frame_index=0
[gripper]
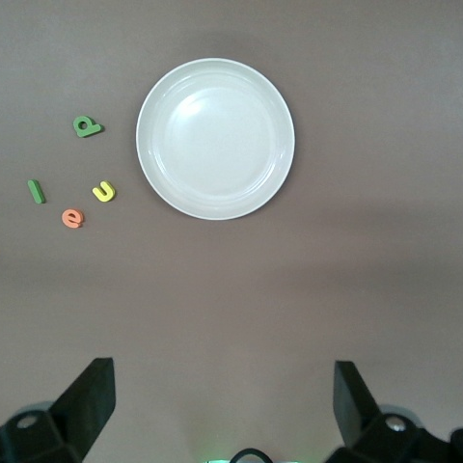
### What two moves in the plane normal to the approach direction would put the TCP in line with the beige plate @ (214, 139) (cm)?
3.5 centimeters to the left and 14.3 centimeters up.

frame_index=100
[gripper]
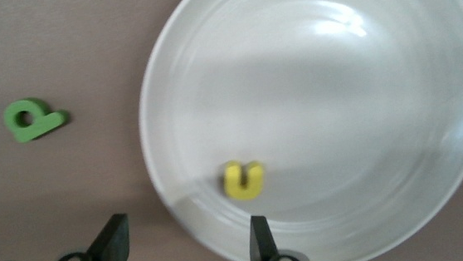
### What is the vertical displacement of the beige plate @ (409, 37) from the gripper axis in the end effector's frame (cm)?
Move 10.2 centimeters up.

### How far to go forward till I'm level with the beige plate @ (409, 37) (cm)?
3.6 centimeters from the fingertips.

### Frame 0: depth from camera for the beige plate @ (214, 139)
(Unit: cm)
Maybe 48.8 centimeters.

